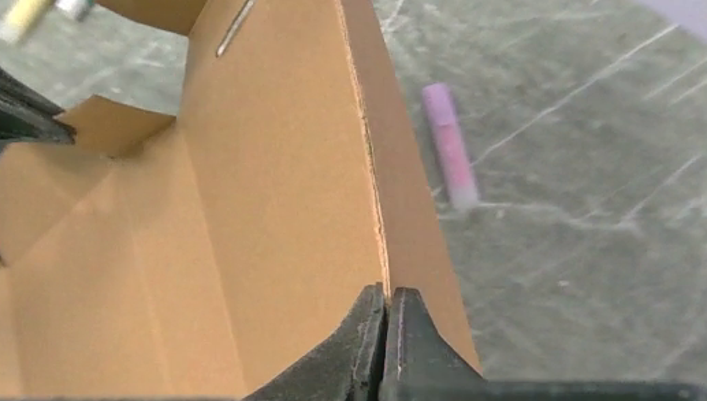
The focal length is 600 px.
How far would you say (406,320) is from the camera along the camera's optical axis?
0.11m

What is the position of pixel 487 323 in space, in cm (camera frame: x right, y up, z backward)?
(10.7, -9.8, -46.2)

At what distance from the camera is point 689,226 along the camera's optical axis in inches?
18.32

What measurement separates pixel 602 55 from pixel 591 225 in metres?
0.17

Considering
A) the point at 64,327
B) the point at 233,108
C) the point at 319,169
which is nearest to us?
the point at 319,169

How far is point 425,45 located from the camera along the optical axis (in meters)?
0.56

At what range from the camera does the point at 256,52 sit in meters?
0.32

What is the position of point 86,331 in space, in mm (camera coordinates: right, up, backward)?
(-173, -86, -404)

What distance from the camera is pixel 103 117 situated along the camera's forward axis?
14.19 inches

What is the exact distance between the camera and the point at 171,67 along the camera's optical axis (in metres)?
0.59

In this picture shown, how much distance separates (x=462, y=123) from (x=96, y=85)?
0.35m

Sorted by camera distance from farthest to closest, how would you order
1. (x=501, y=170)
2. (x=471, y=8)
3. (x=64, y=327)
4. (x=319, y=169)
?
(x=471, y=8)
(x=501, y=170)
(x=64, y=327)
(x=319, y=169)

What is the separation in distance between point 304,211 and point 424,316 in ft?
0.52

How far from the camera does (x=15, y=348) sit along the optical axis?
44.8cm

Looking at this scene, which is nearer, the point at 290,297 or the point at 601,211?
the point at 290,297

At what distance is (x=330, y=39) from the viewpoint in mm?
263

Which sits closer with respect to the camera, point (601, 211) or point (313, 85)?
point (313, 85)

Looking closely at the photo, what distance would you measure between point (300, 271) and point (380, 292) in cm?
13.6

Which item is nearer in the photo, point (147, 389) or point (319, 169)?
point (319, 169)

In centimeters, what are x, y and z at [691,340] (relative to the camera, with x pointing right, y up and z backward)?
(26.4, -10.9, -43.3)

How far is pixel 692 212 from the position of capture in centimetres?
46.9

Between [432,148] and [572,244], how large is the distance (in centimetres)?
14.6

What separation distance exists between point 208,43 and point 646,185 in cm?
36.3
